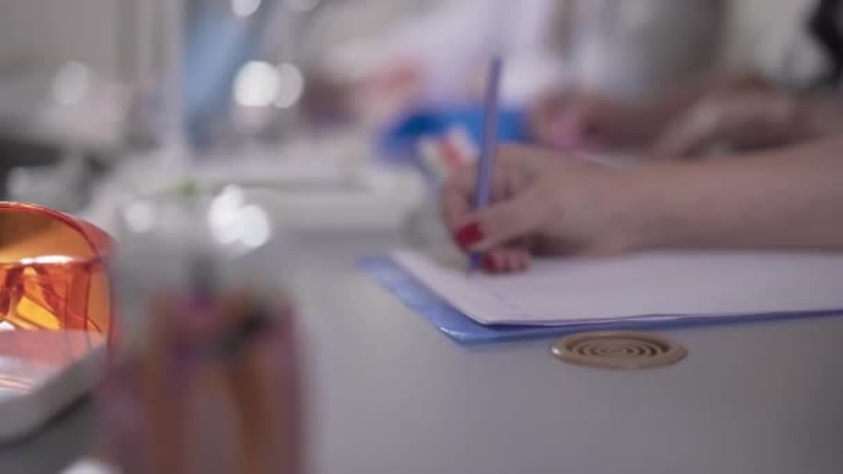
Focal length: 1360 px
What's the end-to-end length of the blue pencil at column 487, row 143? 0.131m
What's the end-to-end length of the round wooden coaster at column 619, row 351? 0.069m
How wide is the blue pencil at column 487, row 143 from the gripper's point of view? 0.009m
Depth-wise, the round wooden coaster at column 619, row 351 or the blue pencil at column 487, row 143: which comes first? the round wooden coaster
